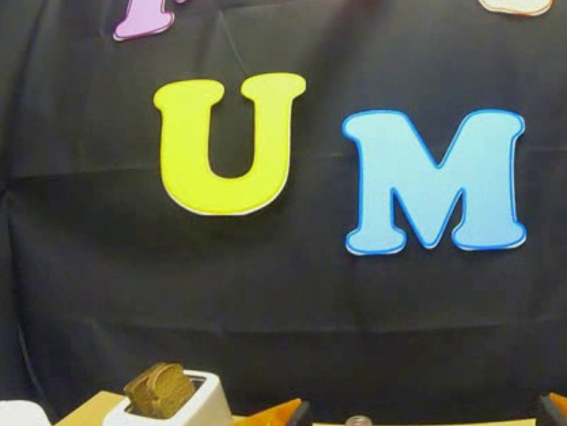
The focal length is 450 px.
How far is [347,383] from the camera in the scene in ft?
2.758

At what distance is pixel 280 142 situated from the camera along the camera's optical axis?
0.889 m

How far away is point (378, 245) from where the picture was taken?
0.831 m

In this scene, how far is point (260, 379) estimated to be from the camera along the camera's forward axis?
89.0 centimetres

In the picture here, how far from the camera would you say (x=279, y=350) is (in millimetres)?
880

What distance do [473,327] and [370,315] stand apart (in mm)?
209

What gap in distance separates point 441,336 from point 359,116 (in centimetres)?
53.0

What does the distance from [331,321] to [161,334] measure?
1.289 ft

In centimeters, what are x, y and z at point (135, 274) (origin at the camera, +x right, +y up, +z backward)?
(-34.0, -14.7, -93.5)

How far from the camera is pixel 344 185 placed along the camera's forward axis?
2.804 ft

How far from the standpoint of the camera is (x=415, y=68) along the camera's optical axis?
828 mm

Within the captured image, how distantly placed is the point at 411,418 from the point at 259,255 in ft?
1.652

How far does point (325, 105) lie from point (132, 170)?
0.447m

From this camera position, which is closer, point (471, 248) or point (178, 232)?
point (471, 248)

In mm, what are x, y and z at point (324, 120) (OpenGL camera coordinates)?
(77, 213, -872)

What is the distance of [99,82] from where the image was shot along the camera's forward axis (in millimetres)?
947

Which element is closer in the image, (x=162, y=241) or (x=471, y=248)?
(x=471, y=248)

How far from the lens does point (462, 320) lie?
0.777 meters

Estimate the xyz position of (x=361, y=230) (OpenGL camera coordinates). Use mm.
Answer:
(151, -39, -842)

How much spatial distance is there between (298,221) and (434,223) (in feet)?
0.885
